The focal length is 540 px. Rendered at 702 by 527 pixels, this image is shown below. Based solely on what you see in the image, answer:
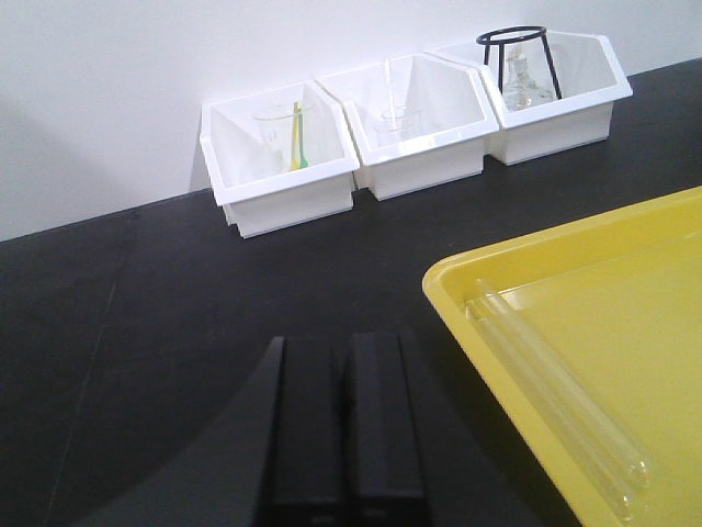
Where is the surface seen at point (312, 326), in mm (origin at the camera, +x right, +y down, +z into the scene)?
(-21, 66, 426)

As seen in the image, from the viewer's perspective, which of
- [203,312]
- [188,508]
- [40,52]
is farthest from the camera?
[40,52]

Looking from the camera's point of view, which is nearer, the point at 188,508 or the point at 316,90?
the point at 188,508

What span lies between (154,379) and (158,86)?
1.468 feet

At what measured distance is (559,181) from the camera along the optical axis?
1.877 ft

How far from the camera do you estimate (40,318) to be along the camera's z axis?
1.724 feet

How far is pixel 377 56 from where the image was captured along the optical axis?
0.762 m

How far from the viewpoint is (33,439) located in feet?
1.217

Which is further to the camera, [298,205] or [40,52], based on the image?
[40,52]

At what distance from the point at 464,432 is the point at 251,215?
517 millimetres

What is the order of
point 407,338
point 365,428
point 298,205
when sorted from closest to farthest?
1. point 365,428
2. point 407,338
3. point 298,205

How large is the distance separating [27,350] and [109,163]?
334mm

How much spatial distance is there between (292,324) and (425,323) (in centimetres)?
10.7

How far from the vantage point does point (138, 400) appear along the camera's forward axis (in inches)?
15.21

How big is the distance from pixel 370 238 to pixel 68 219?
464 millimetres

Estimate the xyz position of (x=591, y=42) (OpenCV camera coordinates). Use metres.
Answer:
(0.295, -0.234, 0.633)

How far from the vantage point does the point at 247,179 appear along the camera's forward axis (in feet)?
2.385

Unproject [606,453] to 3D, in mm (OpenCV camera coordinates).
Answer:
(135, 106, 275)

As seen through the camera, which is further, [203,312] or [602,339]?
[203,312]

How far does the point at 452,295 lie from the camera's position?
402mm

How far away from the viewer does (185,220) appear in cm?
68.3

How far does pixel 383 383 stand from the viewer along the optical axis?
95 mm

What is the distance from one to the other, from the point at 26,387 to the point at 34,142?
15.79 inches
